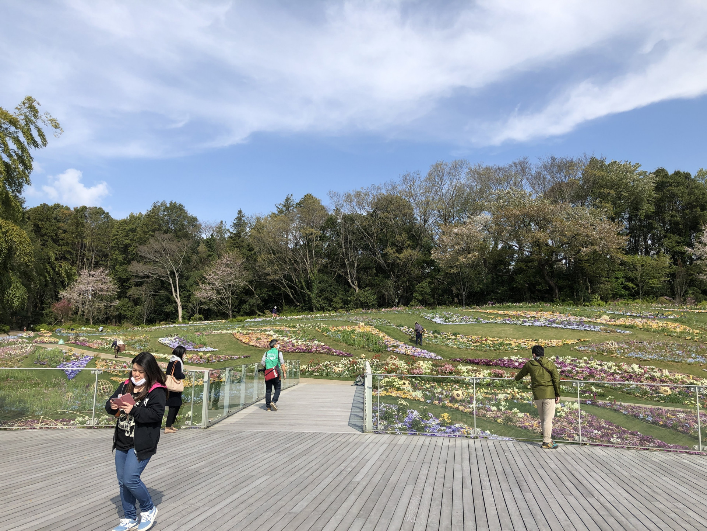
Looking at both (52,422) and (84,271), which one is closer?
(52,422)

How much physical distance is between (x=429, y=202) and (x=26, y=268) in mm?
35585

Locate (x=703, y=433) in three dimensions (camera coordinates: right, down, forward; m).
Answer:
(6.00, 2.88, 6.95)

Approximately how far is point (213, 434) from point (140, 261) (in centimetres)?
5342

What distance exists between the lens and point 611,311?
25406 mm

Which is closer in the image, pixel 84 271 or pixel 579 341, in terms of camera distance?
pixel 579 341

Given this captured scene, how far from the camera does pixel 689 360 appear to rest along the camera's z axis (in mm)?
15625

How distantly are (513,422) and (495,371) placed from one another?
836 centimetres

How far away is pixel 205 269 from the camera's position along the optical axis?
5106cm

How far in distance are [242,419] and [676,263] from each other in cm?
4887

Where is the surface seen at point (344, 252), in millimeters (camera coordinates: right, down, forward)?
(-1127, -1569, 48656)

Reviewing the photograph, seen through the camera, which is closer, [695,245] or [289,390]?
[289,390]

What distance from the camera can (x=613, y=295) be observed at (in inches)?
1464

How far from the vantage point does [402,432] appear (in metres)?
7.86

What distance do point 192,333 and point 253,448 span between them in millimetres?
20834

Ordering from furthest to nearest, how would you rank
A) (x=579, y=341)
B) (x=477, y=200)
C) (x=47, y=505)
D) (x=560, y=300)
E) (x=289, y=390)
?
1. (x=477, y=200)
2. (x=560, y=300)
3. (x=579, y=341)
4. (x=289, y=390)
5. (x=47, y=505)

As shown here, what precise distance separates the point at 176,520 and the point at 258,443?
3.21 meters

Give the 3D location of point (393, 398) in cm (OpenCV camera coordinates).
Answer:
(81, 265, 810)

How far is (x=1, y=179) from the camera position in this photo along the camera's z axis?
18422 millimetres

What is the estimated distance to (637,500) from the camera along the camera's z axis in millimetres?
4754

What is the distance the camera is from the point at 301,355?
19.7 metres

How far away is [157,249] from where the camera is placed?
50.4 metres

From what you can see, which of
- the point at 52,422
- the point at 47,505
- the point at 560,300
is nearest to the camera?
the point at 47,505
